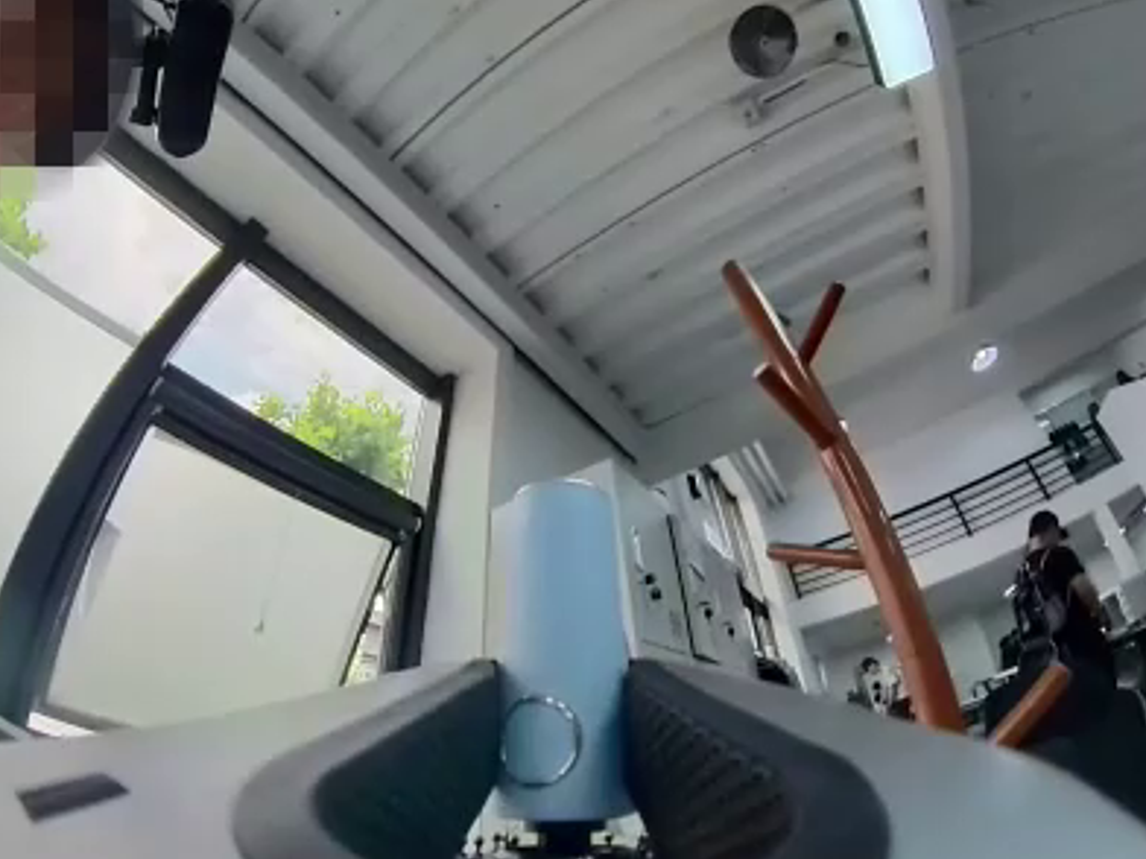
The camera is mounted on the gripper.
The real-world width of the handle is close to 3.3 cm.
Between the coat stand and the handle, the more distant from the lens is the coat stand.
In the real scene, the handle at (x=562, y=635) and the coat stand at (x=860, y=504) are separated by 32.3 cm, point to point.
